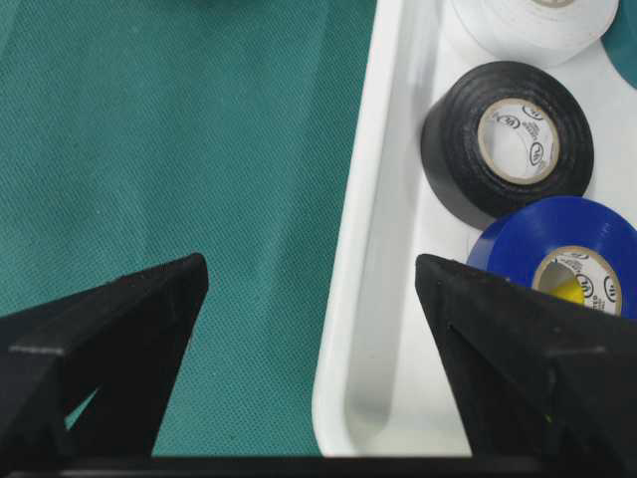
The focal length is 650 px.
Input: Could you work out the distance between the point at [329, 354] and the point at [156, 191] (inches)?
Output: 3.7
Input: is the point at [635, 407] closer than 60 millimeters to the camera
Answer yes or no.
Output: No
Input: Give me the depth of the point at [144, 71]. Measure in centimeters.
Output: 25.5
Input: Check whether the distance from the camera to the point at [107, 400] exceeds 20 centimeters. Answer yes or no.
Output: No
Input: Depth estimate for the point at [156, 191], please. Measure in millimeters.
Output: 247
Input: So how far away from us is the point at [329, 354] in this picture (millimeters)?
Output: 212
